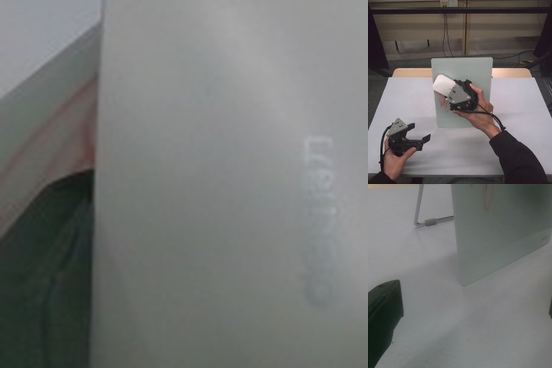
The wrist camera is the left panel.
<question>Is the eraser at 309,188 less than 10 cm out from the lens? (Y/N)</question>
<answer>Y</answer>
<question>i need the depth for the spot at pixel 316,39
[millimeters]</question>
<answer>I'd estimate 84 mm.</answer>
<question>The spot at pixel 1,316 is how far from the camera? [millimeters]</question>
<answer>The camera is 70 mm from the spot at pixel 1,316.</answer>
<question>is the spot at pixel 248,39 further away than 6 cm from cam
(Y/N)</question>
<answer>Y</answer>
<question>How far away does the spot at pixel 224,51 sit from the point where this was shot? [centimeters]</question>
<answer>Its depth is about 8.5 cm.</answer>
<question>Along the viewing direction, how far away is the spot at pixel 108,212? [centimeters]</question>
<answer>8.5 cm, roughly.</answer>
